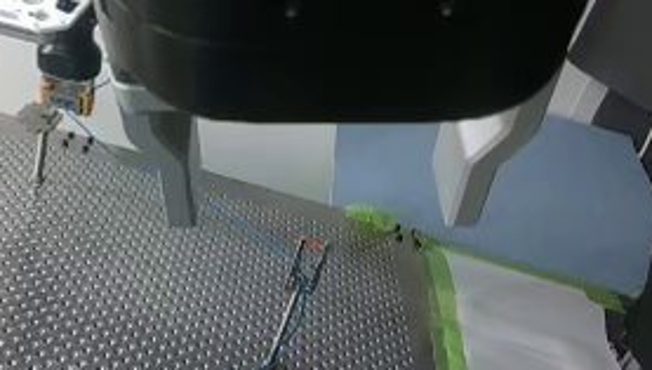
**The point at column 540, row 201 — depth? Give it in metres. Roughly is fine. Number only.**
1.4

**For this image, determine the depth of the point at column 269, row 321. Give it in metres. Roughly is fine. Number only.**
0.8

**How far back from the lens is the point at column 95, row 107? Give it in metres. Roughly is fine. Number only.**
1.5

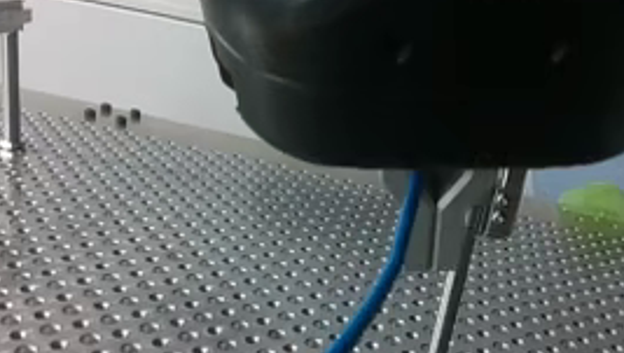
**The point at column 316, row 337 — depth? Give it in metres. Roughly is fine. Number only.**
0.4

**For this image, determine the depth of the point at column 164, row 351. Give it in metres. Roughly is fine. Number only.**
0.3

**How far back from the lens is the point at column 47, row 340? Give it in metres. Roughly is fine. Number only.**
0.3

